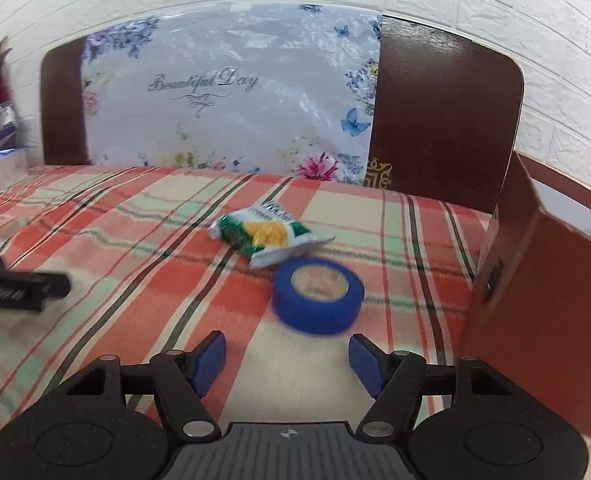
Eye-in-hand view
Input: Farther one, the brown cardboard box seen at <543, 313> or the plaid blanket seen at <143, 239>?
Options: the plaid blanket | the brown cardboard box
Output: the plaid blanket
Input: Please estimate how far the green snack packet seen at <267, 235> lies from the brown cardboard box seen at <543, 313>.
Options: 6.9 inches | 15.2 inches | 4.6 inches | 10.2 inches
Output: 6.9 inches
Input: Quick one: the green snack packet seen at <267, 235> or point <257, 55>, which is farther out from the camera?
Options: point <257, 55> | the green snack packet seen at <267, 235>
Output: point <257, 55>
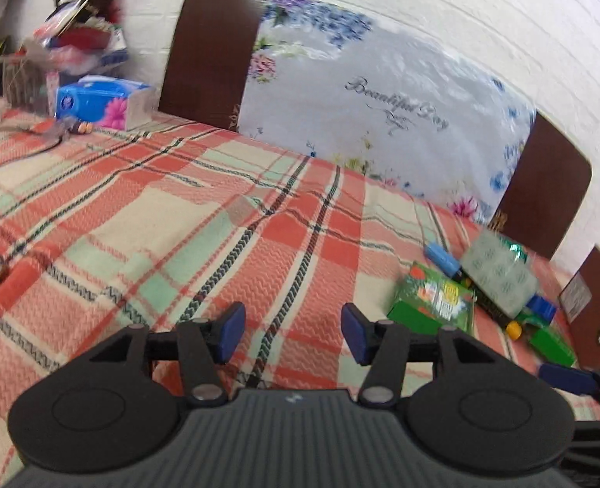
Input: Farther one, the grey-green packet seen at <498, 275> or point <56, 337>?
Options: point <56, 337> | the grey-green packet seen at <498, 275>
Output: the grey-green packet seen at <498, 275>
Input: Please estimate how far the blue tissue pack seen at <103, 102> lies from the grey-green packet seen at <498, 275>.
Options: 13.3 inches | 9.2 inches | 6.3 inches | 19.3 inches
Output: 19.3 inches
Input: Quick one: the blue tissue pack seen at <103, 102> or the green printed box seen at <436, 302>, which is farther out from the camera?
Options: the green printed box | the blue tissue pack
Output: the blue tissue pack
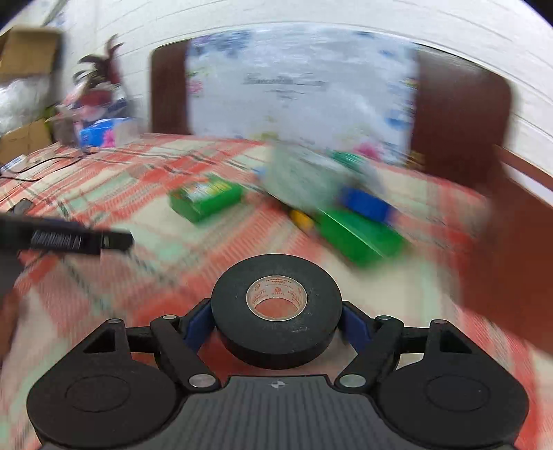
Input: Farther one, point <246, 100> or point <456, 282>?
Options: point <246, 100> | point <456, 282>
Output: point <246, 100>
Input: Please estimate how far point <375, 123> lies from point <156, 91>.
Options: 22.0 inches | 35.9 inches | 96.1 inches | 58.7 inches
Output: 22.0 inches
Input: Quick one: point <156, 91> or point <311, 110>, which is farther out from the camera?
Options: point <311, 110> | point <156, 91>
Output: point <156, 91>
